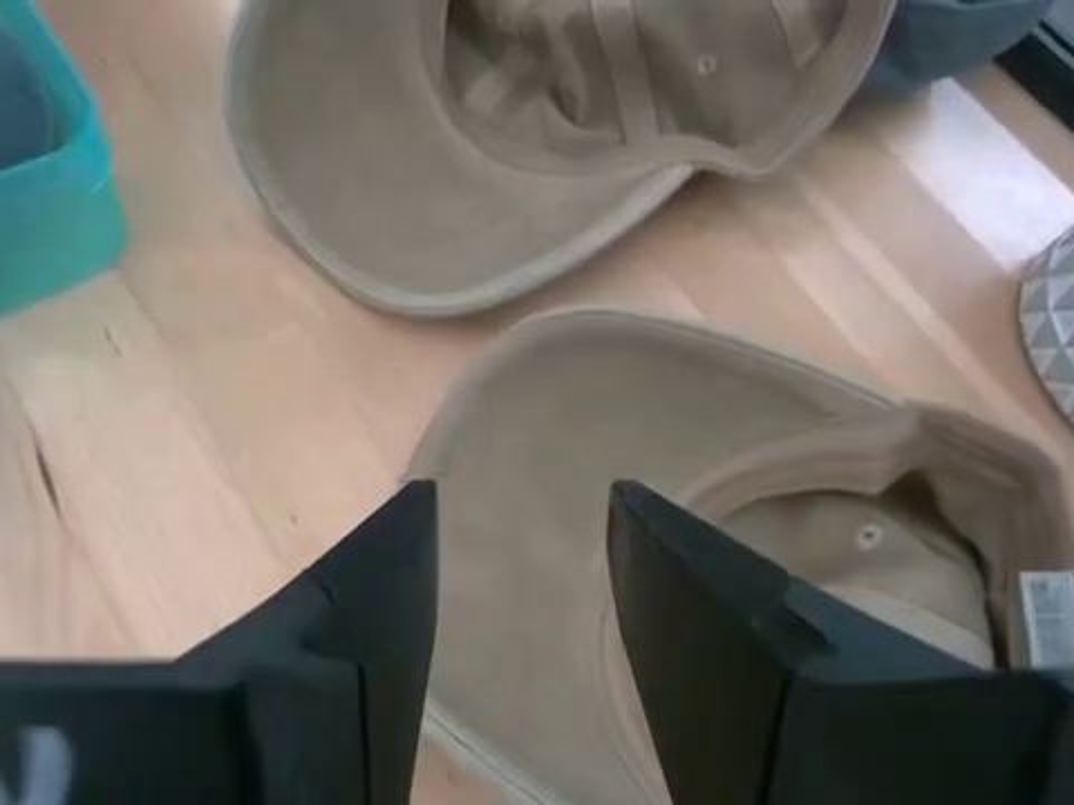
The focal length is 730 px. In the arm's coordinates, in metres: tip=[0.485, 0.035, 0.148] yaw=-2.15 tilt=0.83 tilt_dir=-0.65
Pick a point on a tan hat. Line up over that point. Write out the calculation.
Tan hat: at (468, 135)
Going straight down, the gripper lands at: (468, 652)
Error right in the image: about -0.001 m
Error up in the image: about 0.206 m
Image right, in the arm's axes = (cos(yaw), sin(yaw)) = (cos(-2.15), sin(-2.15)) = (-0.547, -0.837)
Image up, in the arm's axes = (-sin(yaw), cos(yaw)) = (0.837, -0.547)
Move = error right * image right + error up * image up = -0.001 * (-0.547, -0.837) + 0.206 * (0.837, -0.547) = (0.173, -0.112) m
New position = tip + move = (0.485, 0.035) + (0.173, -0.112) = (0.658, -0.077) m
Length of the move = sqrt(0.173^2 + (-0.112)^2) = 0.206 m
Lined up already (within 0.02 m)? 0.206 >= 0.02, so no
